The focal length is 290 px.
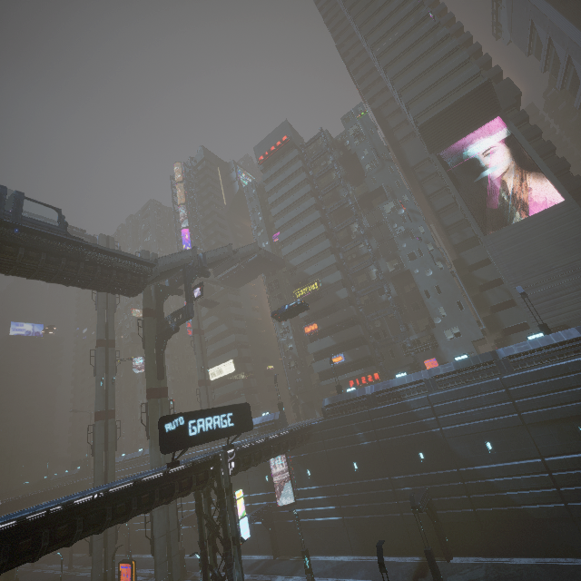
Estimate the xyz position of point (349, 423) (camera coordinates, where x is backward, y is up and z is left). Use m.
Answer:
(-30.23, -13.84, -6.19)

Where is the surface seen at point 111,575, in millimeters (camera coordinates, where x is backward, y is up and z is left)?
(-29609, -29008, 18275)

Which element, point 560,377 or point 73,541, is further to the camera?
point 560,377

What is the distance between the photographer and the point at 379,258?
4506 cm

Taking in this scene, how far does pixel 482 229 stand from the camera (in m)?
53.3

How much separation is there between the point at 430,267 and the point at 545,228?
1260 cm

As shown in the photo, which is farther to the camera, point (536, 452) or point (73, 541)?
point (536, 452)

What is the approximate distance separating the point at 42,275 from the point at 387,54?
5601 centimetres

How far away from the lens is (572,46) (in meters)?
50.7

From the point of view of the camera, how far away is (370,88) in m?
54.7

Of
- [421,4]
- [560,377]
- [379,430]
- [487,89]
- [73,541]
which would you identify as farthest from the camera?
[421,4]

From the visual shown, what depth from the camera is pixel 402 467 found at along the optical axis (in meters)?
26.7

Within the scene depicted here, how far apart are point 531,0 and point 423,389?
76.6 metres

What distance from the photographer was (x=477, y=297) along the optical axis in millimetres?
37969

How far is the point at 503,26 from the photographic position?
67062 mm

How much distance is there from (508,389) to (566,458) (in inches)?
208

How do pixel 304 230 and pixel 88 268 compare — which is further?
pixel 304 230

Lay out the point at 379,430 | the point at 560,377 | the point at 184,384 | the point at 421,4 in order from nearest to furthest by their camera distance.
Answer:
the point at 560,377 < the point at 379,430 < the point at 421,4 < the point at 184,384

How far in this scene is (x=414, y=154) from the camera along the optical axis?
1838 inches

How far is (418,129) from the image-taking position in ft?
134

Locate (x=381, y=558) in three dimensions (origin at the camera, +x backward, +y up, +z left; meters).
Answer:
(-15.66, -14.46, -4.92)

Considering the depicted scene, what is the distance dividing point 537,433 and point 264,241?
156ft

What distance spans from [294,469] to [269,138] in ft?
195
